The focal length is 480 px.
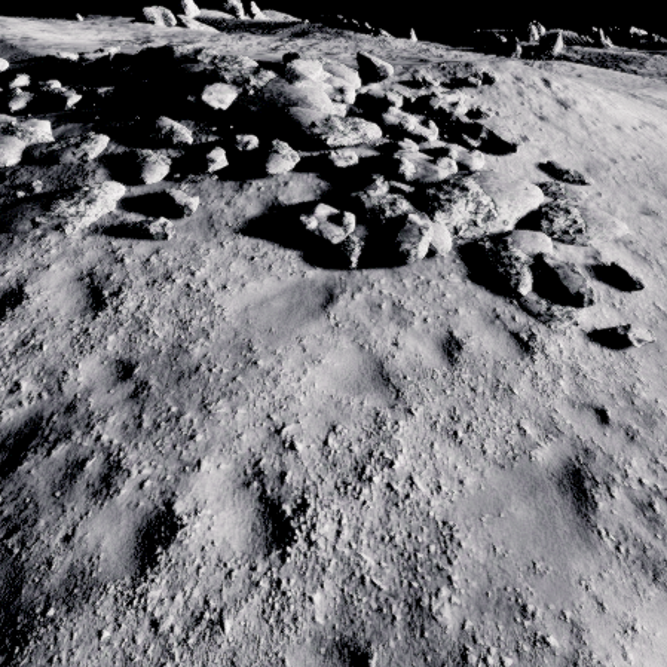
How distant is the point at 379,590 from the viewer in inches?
154

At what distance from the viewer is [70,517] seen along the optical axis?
4.42m

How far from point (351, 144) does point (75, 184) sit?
16.8ft

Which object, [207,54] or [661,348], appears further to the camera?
[207,54]

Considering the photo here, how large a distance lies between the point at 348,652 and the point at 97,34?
93.1ft

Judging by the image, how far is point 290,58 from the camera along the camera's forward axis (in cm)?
1244

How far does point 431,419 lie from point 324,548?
77.9 inches

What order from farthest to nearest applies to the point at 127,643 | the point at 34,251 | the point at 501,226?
the point at 501,226, the point at 34,251, the point at 127,643

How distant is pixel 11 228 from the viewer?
25.7 ft

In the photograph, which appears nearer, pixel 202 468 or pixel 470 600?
pixel 470 600

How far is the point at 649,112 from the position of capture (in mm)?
17911

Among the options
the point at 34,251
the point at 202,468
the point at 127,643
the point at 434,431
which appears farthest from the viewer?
the point at 34,251

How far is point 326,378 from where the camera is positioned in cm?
581

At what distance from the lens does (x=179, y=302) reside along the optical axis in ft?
22.4

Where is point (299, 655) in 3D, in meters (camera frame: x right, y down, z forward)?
(-0.26, 2.51, 3.53)

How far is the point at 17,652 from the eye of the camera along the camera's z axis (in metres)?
3.56

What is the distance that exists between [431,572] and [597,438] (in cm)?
274

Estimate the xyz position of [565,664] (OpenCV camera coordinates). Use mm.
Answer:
(1802, 2577, 3339)

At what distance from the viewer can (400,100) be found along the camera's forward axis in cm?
1200

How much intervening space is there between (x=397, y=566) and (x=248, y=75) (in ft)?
34.7

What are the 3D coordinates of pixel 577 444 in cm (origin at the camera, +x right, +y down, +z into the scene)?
(285, 131, 522)

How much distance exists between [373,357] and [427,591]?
117 inches

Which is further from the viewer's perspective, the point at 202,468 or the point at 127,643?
the point at 202,468
